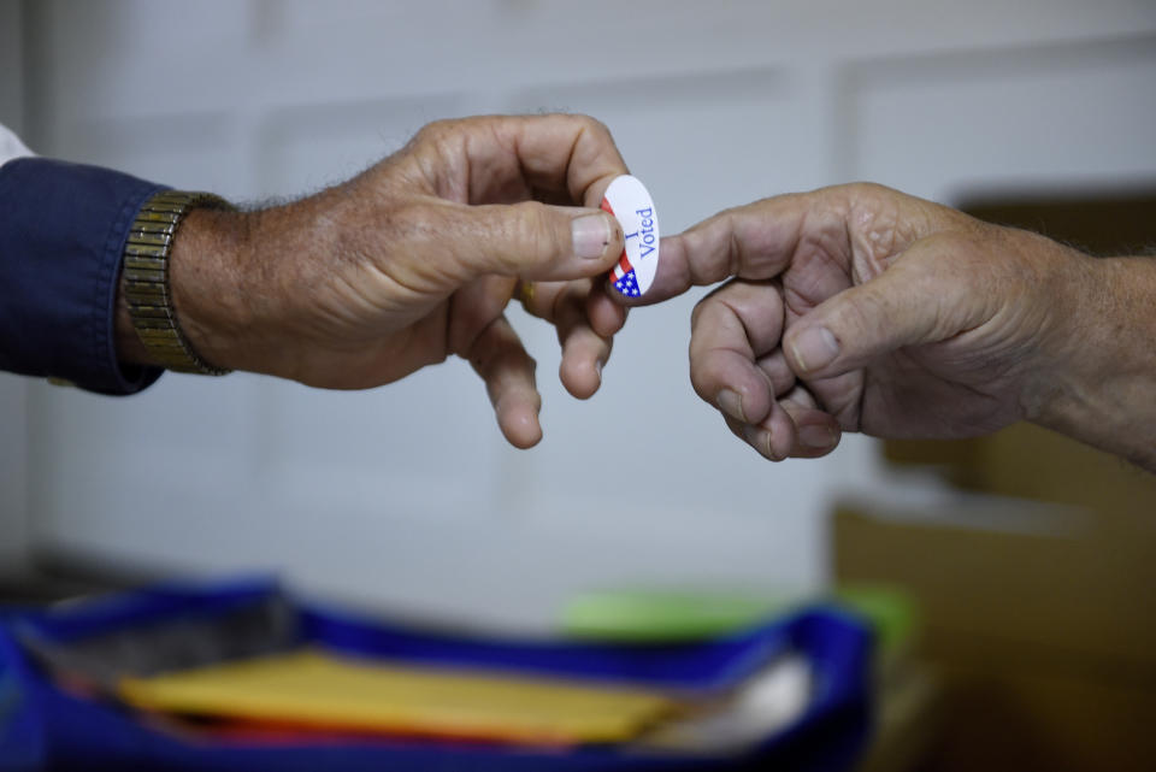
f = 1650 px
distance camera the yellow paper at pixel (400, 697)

85.9 cm

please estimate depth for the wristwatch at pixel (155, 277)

58.4 cm

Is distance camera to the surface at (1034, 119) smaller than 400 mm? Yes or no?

no

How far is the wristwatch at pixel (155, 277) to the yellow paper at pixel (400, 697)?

34.5 cm

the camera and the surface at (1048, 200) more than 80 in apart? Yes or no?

no

